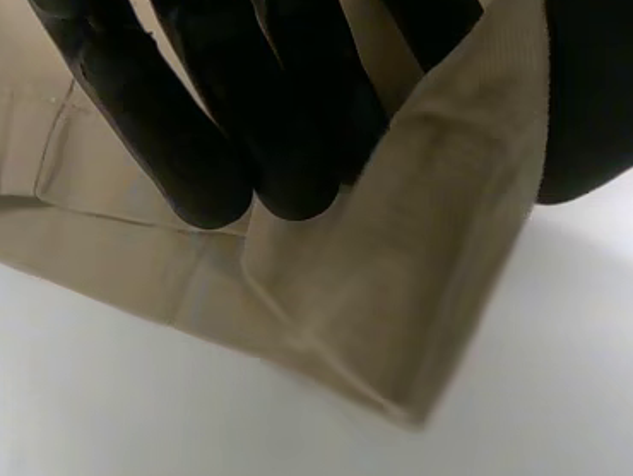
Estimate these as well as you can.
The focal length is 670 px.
Query: What distance separates the surface at (337, 475) from the camera in millimeters?
Result: The surface at (337, 475) sits about 241 mm away.
Query: Estimate depth: the surface at (544, 322). Use millimeters.
Result: Roughly 244 mm from the viewpoint.
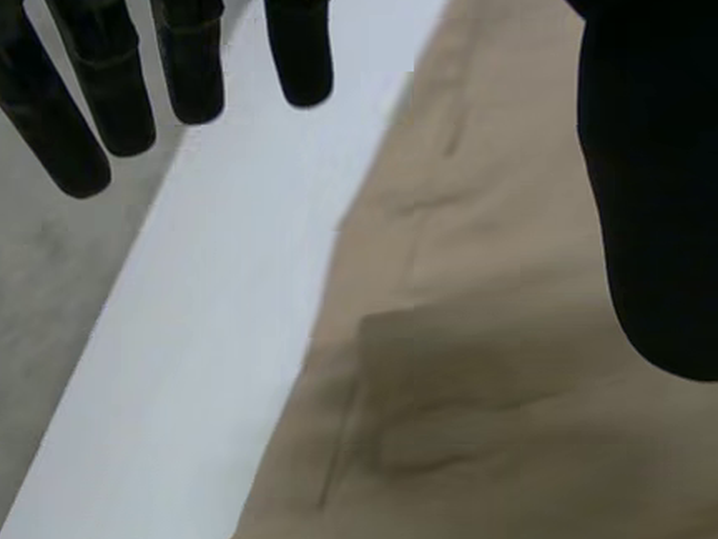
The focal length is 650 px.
Query: What distance separates the surface at (67, 385) from the camera in millimeters?
Result: The surface at (67, 385) sits about 545 mm away.
Query: Estimate depth: the surface at (261, 278). Use millimeters.
Result: Roughly 402 mm from the viewpoint.
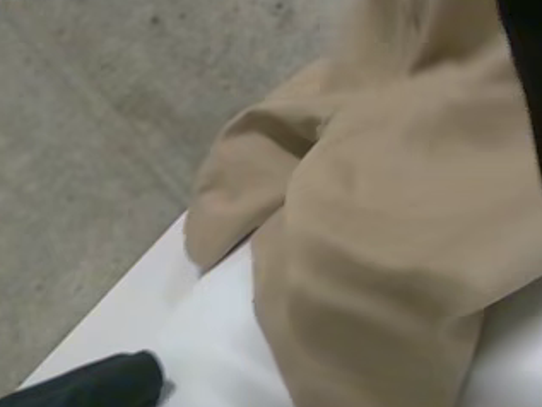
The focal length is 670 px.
Query: What distance separates the surface at (144, 69) from the camera in millimeters?
Result: The surface at (144, 69) sits about 632 mm away.
Query: Estimate depth: the surface at (33, 129). Use millimeters.
Result: Roughly 589 mm from the viewpoint.
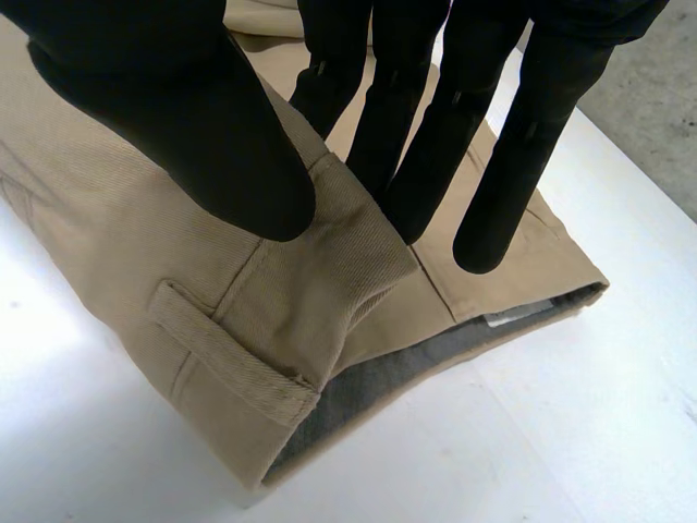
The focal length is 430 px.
Query: What distance separates the surface at (644, 205) from the camera in millimeters?
Result: The surface at (644, 205) sits about 517 mm away.
Query: Estimate depth: the surface at (520, 191). Use millimeters.
Result: Roughly 120 mm from the viewpoint.
